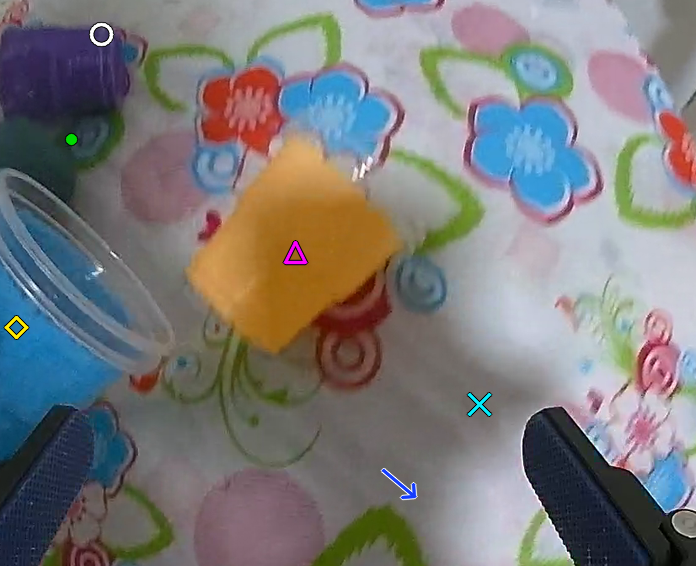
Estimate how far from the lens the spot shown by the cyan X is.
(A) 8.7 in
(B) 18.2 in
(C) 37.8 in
A
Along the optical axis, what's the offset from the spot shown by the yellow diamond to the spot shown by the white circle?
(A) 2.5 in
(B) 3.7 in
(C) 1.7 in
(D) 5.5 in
D
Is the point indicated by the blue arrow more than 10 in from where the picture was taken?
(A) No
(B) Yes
A
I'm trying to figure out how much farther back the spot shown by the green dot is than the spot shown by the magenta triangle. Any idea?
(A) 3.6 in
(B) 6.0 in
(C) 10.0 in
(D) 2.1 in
A
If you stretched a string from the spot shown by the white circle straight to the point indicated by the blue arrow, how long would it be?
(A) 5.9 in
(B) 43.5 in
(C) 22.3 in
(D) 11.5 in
D
